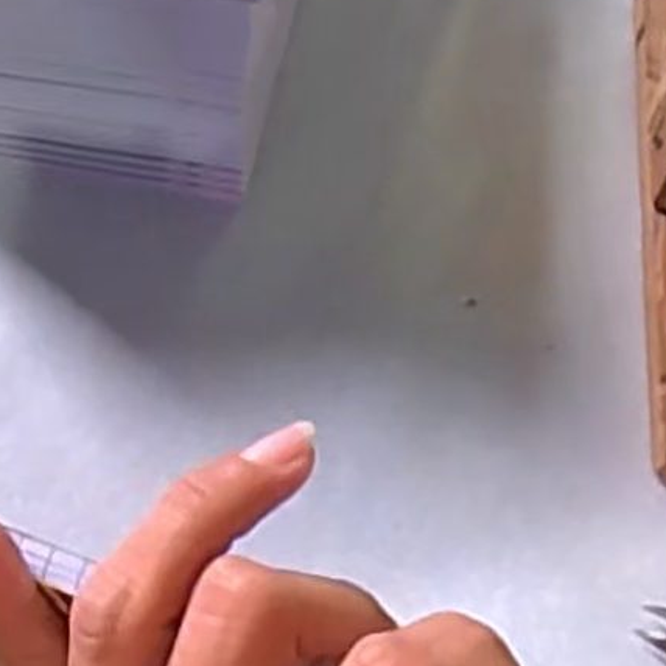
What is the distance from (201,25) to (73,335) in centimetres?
11.8

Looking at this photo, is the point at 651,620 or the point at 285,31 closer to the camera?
the point at 651,620

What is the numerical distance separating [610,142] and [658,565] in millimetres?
153

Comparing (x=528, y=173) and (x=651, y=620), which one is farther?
(x=528, y=173)

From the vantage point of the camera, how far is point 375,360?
14.80 inches

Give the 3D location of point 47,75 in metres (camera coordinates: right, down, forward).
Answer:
(-0.093, -0.084, 0.361)

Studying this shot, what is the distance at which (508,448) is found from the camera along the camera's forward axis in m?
0.365

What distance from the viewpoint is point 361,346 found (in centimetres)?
37.8

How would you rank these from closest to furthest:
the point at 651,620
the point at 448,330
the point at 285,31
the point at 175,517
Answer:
the point at 175,517
the point at 651,620
the point at 448,330
the point at 285,31

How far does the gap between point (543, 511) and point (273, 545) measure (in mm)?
84

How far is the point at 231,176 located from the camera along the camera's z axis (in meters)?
0.400

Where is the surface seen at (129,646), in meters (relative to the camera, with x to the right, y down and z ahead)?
(-0.033, 0.050, 0.188)

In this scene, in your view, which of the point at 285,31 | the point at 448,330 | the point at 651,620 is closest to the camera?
the point at 651,620

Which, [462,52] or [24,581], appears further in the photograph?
[462,52]

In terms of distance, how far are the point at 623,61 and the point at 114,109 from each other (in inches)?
7.75

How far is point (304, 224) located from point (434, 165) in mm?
54

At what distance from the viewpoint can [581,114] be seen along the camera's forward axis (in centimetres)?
42.2

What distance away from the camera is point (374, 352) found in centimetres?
37.7

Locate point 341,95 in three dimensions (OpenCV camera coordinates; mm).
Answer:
(3, -88, 419)

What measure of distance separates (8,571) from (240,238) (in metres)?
0.210

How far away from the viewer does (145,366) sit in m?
0.380

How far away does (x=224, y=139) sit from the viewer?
0.373m

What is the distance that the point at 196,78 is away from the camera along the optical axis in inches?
13.68
